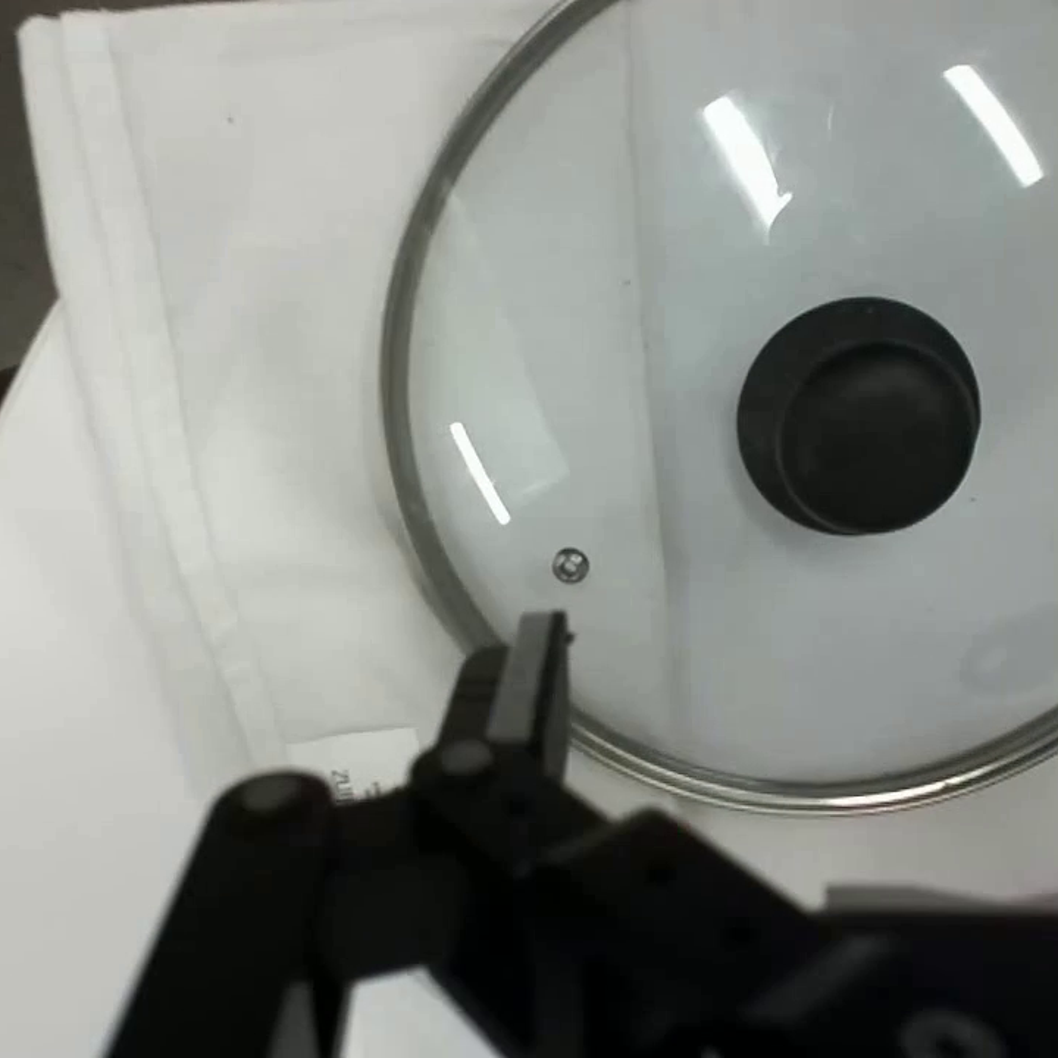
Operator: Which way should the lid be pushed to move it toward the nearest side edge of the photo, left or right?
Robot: right
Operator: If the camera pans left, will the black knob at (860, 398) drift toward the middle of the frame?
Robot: no
